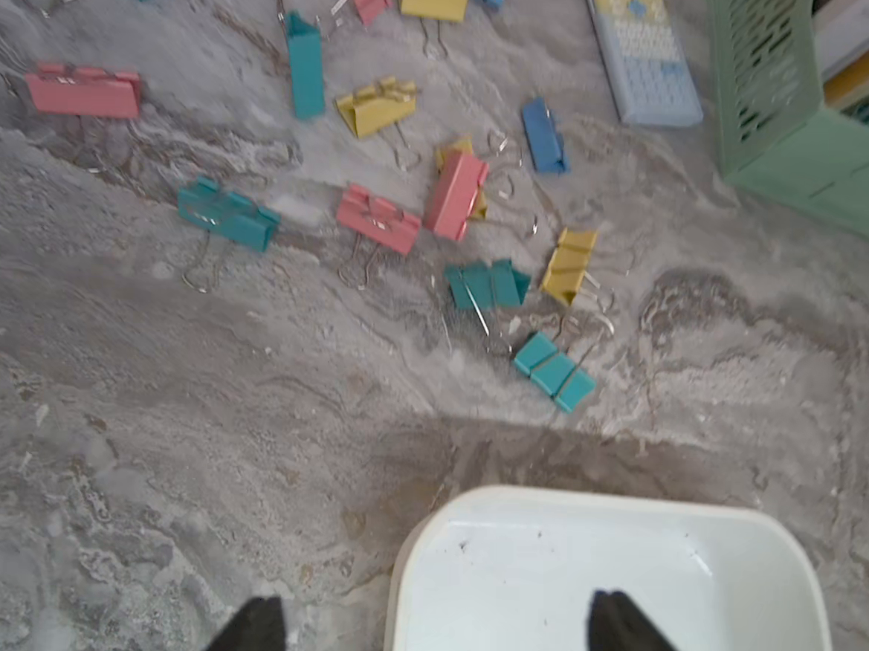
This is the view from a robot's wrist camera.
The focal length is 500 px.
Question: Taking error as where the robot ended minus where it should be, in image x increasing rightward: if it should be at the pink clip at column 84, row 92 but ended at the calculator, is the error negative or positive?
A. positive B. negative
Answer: A

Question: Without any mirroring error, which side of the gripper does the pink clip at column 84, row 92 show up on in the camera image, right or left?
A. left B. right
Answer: A

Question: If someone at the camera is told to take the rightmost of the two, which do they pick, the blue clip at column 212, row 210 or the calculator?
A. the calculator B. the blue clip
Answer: A

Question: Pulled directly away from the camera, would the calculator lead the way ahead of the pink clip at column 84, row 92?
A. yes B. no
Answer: A

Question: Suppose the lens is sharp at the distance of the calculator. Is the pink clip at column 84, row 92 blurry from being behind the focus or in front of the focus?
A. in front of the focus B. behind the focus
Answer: A

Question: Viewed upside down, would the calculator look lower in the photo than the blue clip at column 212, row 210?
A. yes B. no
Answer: A

